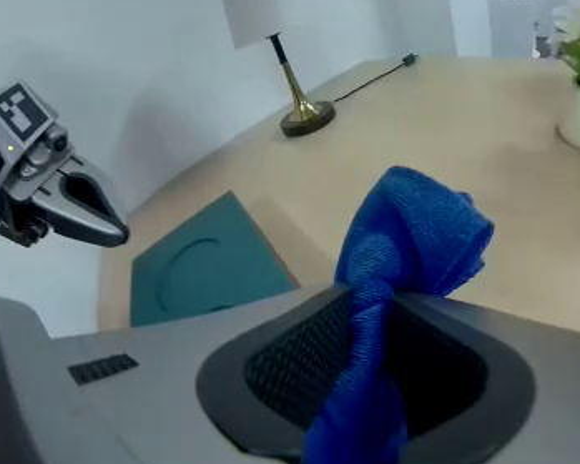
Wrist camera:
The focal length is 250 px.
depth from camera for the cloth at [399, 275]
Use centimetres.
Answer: 10.5cm
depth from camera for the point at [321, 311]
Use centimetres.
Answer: 9.3cm
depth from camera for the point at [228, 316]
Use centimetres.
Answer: 8.8cm
